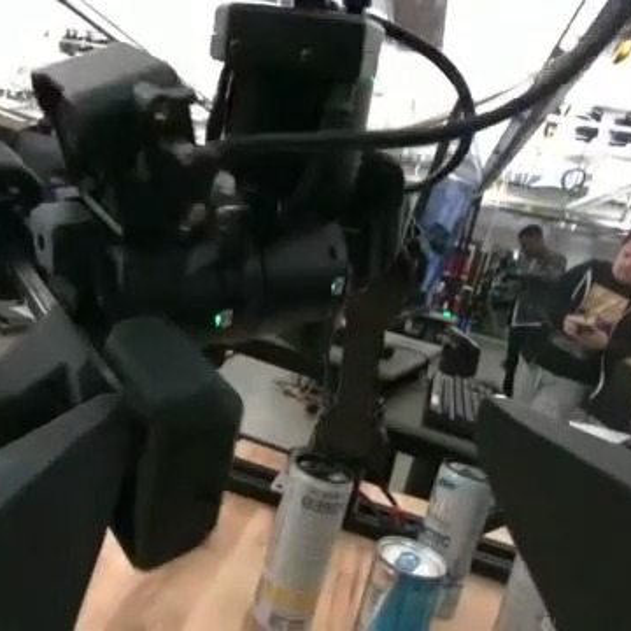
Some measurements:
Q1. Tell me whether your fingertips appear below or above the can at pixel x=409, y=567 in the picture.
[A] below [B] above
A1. B

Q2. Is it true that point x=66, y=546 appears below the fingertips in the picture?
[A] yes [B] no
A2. A

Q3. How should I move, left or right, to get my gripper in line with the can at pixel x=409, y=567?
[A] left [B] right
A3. B

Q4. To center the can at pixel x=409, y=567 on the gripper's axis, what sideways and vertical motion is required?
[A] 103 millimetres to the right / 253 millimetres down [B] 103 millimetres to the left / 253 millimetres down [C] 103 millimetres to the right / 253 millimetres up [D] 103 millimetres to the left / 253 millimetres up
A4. A

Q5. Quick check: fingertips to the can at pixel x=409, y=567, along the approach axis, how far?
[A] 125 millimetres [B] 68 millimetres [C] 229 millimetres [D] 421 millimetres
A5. C

